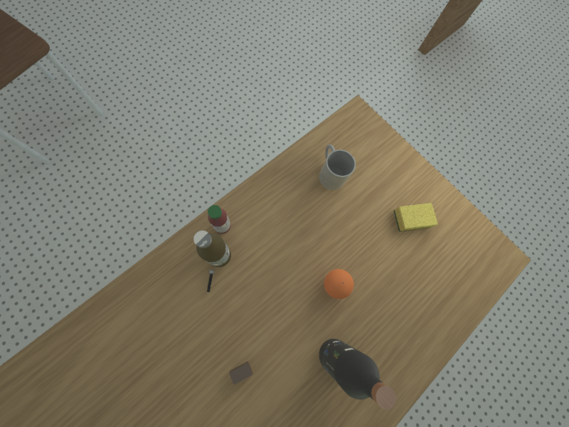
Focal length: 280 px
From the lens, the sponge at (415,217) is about 77.7 centimetres away.
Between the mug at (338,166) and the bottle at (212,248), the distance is 45.2 centimetres.
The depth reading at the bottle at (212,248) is 56.4 centimetres.
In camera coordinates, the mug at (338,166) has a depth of 82.9 centimetres.
